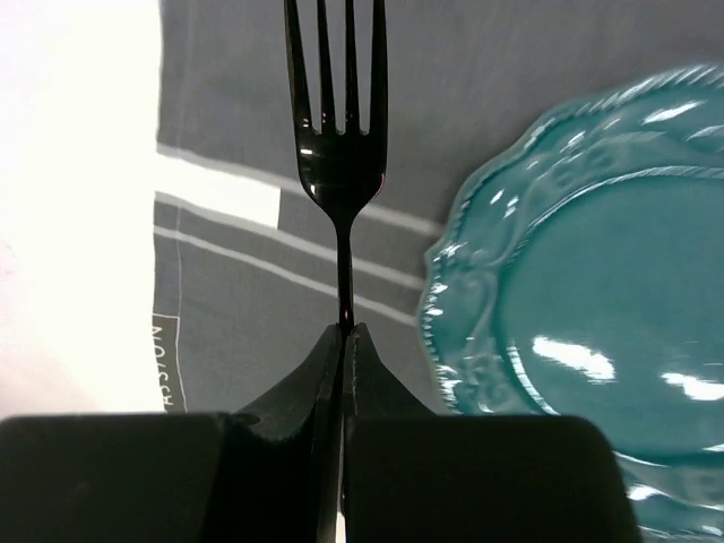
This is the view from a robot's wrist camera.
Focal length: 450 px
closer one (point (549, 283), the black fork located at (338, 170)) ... the black fork located at (338, 170)
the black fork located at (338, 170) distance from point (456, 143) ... 105 mm
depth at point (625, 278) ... 193 mm
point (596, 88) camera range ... 178 mm
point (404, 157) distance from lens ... 217 mm
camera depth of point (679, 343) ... 192 mm
